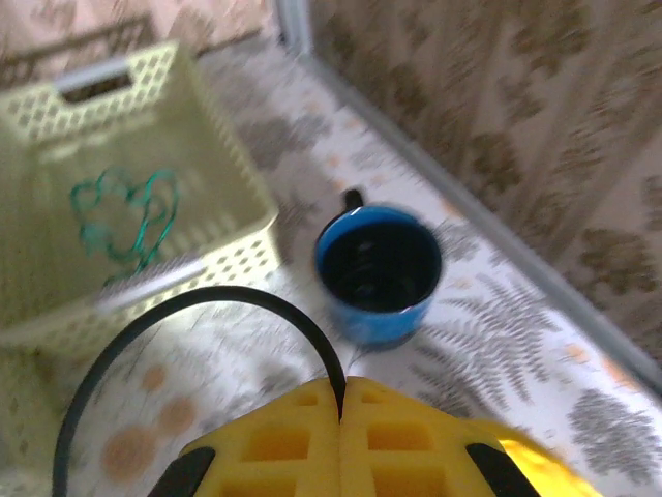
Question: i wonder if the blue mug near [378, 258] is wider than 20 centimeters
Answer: No

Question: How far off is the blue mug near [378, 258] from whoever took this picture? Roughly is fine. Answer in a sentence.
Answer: Relative to the camera, the blue mug near [378, 258] sits at a depth of 33 centimeters.

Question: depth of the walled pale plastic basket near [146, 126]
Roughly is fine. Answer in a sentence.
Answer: Seen from the camera, the walled pale plastic basket near [146, 126] lies at a depth of 48 centimeters.

